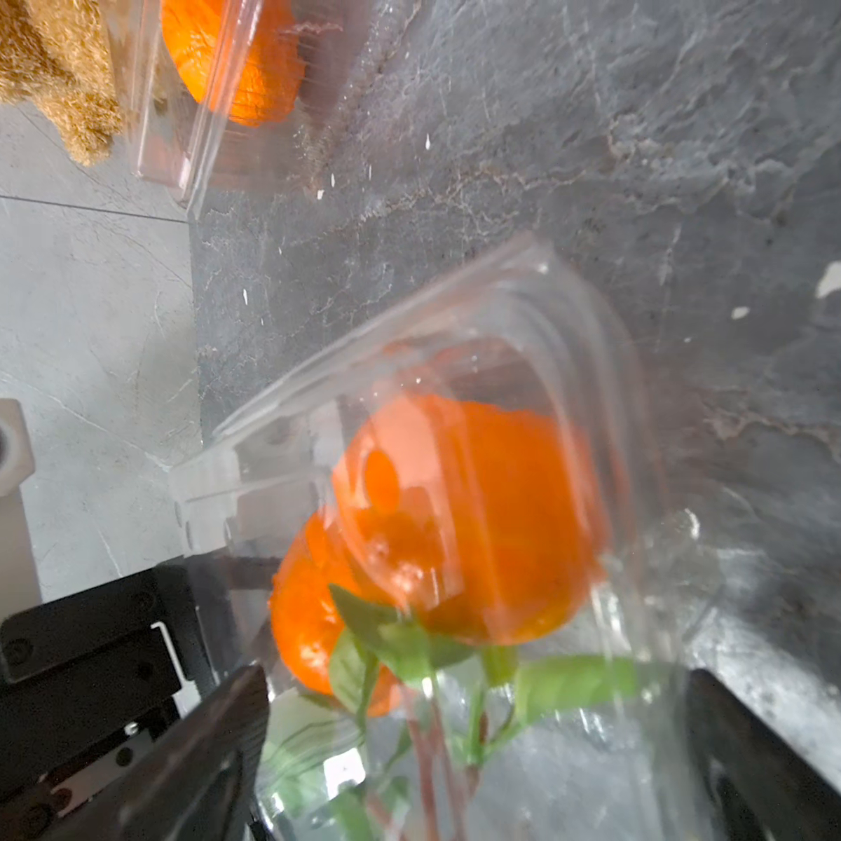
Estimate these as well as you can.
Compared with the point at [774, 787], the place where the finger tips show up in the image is higher.
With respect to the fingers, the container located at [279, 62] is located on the left.
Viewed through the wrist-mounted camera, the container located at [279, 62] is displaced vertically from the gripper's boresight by 0.13 m up.
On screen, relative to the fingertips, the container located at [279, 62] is higher.
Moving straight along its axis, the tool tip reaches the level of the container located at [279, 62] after 0.18 m.
